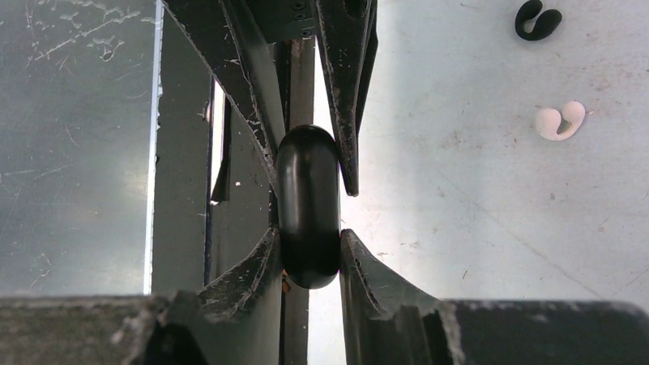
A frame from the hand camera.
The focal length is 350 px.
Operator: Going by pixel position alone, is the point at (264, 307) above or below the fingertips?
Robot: below
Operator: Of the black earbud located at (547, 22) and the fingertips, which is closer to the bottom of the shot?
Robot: the fingertips
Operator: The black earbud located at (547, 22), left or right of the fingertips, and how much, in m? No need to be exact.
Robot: right 0.15
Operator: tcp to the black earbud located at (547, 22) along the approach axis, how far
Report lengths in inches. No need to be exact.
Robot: 6
